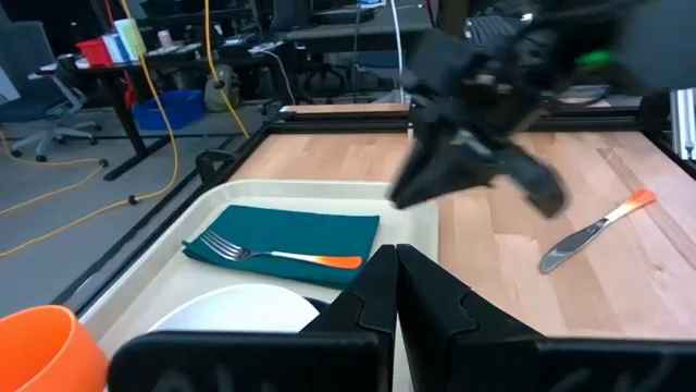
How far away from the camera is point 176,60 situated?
2047mm

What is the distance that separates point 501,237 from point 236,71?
371.9 cm

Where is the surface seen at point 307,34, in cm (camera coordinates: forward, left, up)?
(102.3, 12.8, 48.1)

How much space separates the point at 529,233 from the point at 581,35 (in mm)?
282

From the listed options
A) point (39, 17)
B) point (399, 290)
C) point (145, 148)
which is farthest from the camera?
point (39, 17)

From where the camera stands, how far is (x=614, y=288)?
0.357m

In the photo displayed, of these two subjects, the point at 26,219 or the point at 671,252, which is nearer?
the point at 671,252

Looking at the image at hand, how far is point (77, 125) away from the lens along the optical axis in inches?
139.86

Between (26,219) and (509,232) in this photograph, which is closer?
(509,232)

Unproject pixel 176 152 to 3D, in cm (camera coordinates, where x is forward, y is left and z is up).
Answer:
(298.0, 148.5, 39.5)

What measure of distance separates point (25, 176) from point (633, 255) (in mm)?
3936

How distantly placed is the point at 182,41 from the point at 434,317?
2.651 m

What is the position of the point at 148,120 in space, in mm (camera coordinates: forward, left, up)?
(3248, 1886, 735)

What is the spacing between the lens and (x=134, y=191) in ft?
8.216

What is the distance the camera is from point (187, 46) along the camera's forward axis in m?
2.129

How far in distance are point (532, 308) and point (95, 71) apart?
2720 mm

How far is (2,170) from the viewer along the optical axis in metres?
3.065

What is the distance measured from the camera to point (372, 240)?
0.439 m

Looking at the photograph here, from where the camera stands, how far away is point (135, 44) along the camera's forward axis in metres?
2.104

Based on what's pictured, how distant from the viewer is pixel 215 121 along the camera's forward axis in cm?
351.1

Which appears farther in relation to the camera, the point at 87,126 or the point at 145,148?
the point at 87,126

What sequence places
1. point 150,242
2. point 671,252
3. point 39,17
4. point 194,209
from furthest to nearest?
point 39,17, point 194,209, point 150,242, point 671,252

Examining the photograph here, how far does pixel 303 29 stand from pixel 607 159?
863mm
